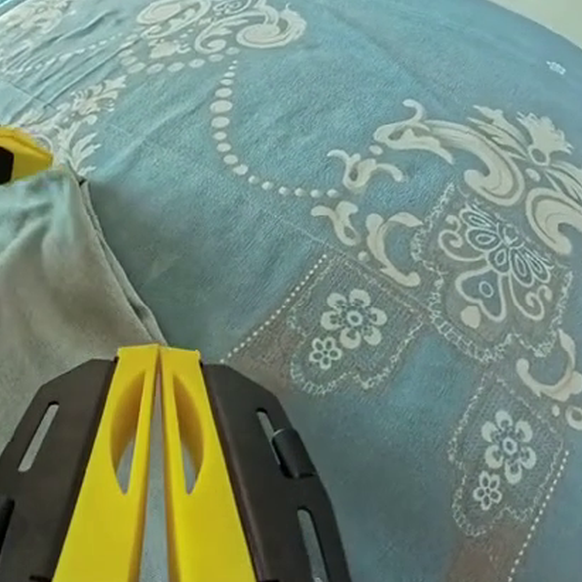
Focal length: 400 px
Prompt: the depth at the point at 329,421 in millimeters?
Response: about 221 millimetres

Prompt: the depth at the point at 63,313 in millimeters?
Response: about 229 millimetres

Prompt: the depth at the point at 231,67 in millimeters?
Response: about 407 millimetres

